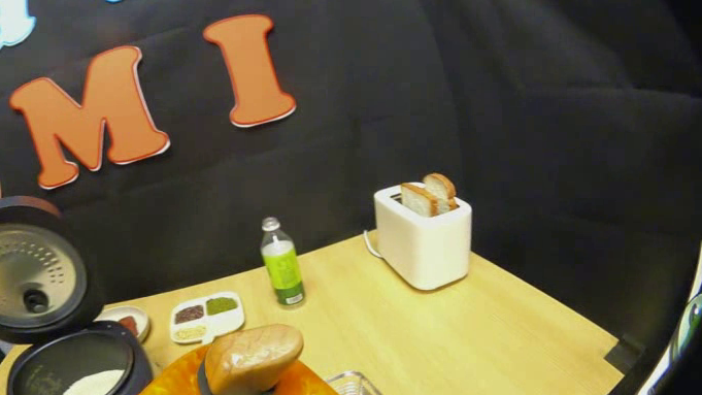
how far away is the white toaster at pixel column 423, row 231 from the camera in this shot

around 59.1 cm

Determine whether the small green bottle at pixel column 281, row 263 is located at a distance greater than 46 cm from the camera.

yes

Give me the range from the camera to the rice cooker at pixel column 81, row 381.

around 32.8 cm

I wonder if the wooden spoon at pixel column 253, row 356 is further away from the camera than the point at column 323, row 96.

no

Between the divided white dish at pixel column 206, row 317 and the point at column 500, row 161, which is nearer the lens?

the divided white dish at pixel column 206, row 317

